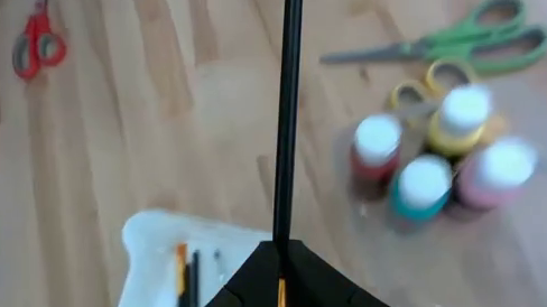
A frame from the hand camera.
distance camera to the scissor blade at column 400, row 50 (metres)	0.349
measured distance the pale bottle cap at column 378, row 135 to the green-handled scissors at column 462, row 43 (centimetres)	17.9
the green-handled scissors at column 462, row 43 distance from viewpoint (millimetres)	332
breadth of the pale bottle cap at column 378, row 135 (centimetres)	2.8
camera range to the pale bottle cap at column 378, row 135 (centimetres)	23.5
